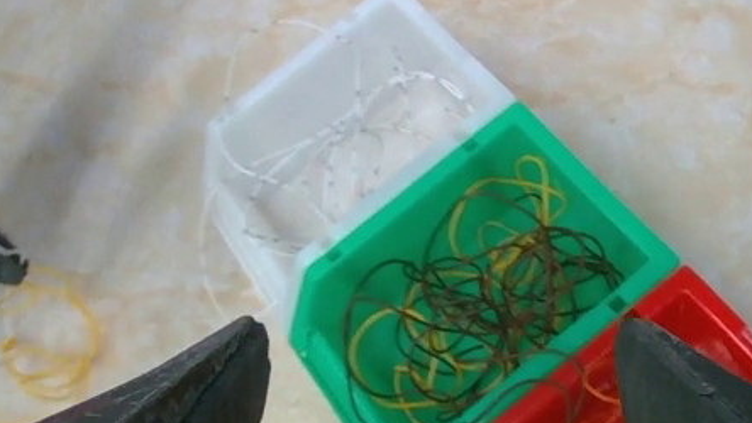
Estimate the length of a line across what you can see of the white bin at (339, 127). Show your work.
Real size ≈ 18.1 cm
Edge pixels: (227, 243), (446, 31)
Size in pixels = √((446 - 227)² + (243 - 31)²) = 305 px
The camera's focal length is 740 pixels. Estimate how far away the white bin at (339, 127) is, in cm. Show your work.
Distance from the camera = focal length · real size / size in pixels = 740 · 18.1 / 305 = 43.9 cm
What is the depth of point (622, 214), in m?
0.34
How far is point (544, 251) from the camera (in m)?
0.37
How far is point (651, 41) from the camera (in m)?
0.46
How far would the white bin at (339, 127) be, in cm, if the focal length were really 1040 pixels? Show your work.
Distance from the camera = focal length · real size / size in pixels = 1040 · 18.1 / 305 = 61.7 cm
